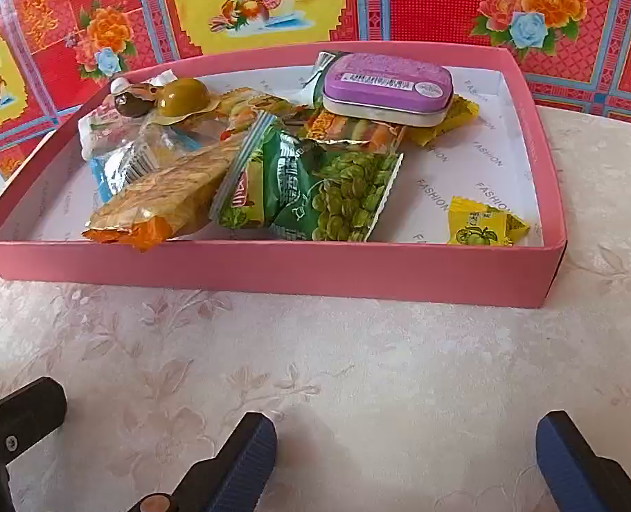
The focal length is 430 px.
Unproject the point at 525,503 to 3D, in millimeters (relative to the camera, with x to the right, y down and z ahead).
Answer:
(55, 68, 92)

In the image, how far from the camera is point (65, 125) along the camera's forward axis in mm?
248

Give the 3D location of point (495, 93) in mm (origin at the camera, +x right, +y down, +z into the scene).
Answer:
(105, -104, 233)

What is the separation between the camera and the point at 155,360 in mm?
147

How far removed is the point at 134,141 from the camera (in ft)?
0.67

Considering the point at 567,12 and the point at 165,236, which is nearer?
the point at 165,236

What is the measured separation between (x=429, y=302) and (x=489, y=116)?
0.440ft

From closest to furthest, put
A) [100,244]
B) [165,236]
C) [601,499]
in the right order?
[601,499]
[165,236]
[100,244]

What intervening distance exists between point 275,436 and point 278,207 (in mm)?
84

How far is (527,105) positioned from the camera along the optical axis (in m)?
0.17

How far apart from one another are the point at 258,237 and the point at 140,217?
2.03 inches

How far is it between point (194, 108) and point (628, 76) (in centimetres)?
25.9

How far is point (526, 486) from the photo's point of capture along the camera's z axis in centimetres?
9.5

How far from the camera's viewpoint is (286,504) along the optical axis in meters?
0.11

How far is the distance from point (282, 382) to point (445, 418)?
0.05 metres

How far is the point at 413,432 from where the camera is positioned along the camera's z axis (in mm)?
114

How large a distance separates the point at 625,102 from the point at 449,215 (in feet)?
0.59

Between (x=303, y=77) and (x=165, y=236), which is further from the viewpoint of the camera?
(x=303, y=77)

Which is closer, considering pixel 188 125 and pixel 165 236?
pixel 165 236

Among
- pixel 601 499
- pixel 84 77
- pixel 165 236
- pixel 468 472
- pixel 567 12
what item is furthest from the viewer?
pixel 84 77

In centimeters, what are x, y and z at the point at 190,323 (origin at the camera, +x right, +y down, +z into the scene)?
(-4.8, 2.4, 15.5)

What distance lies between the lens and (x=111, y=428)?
0.13 m

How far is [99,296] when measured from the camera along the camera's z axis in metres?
0.17
